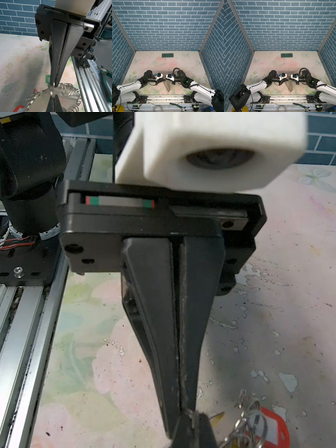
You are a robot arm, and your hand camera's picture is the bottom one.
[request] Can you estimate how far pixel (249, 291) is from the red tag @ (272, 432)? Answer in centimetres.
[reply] About 16.1 cm apart.
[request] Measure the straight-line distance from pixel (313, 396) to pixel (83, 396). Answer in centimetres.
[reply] Just about 23.2 cm.
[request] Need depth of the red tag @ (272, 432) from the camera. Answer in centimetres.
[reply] Depth: 24.7 cm.
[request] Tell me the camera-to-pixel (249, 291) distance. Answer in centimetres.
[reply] The camera is 35.6 cm from pixel (249, 291).
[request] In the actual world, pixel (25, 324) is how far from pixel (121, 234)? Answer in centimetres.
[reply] I get 24.9 cm.
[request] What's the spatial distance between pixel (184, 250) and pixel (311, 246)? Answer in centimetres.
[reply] Best guess: 38.5 cm.
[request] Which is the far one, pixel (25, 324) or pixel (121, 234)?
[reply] Pixel (25, 324) is more distant.
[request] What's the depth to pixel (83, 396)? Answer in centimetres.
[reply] I'd say 26.6 cm.
